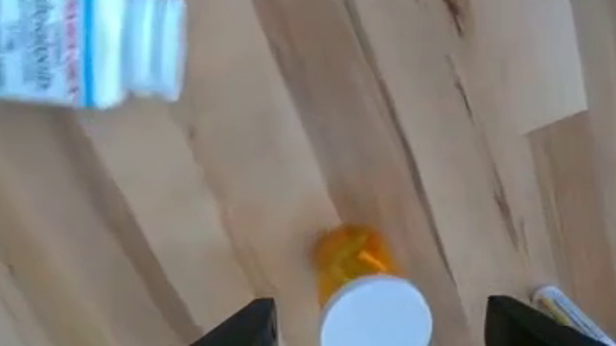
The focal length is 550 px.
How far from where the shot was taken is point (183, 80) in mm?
240

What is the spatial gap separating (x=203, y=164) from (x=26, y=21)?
8.9 cm

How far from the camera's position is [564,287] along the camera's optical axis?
29.3 centimetres

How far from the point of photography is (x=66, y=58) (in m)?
0.197

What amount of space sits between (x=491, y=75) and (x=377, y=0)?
6.3cm

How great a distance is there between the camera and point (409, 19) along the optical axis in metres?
0.242

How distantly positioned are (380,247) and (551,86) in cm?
11.0

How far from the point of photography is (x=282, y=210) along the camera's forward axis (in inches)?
10.33

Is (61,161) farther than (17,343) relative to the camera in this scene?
No

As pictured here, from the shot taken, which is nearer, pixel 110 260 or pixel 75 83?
pixel 75 83

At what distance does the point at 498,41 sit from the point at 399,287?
0.122 meters

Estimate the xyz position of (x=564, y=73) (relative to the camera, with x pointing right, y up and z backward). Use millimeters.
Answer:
(120, 46, -256)

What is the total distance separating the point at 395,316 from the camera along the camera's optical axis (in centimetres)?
20.8

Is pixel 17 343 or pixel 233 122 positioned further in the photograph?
pixel 17 343

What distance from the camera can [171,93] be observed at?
0.704 ft

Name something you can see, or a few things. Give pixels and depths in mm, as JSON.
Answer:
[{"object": "blue-labelled white bottle", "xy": [41, 46], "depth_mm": 195}, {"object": "orange white-capped bottle", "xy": [362, 301], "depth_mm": 205}]

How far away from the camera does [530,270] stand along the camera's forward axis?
287 mm

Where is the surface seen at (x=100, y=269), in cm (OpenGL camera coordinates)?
(-9.8, -4.6, -26.2)
